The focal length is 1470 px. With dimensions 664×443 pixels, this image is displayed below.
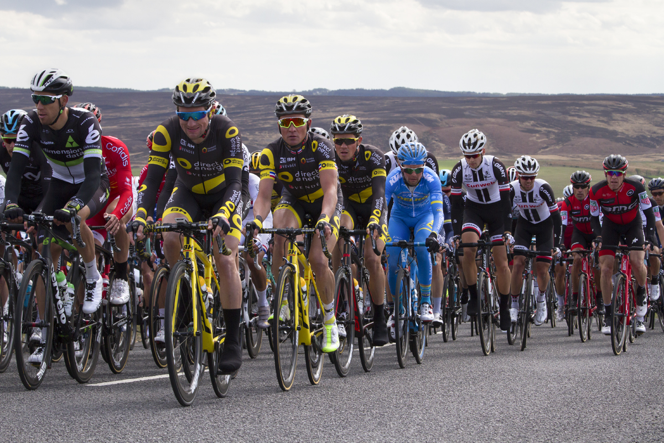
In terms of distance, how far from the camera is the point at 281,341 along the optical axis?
12.2 m

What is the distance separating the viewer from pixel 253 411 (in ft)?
35.3

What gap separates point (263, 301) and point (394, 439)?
7530mm

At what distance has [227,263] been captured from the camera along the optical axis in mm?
11719

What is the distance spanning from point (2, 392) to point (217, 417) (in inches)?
96.0

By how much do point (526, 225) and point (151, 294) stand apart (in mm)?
11695

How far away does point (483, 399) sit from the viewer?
12.0 m

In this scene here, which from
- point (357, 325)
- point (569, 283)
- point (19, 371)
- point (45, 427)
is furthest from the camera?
point (569, 283)

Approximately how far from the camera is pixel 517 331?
21.4 metres

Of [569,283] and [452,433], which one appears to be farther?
[569,283]

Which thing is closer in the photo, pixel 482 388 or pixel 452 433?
pixel 452 433

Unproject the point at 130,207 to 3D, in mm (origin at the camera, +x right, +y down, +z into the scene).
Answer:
(-2112, -148, 15430)

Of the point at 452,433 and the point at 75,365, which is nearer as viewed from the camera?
the point at 452,433

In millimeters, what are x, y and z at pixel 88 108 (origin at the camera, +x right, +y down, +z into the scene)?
(-3098, -1431, 18672)

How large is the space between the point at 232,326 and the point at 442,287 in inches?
345

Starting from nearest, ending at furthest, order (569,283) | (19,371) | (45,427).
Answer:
(45,427) → (19,371) → (569,283)

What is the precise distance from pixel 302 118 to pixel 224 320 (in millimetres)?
2673

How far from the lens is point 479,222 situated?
801 inches

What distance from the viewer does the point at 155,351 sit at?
45.2 feet

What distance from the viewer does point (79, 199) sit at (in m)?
12.5

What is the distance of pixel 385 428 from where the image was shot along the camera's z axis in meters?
9.87

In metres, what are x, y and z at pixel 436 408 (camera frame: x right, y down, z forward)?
(0.80, 1.43, 11.21)

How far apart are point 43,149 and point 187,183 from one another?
63.8 inches
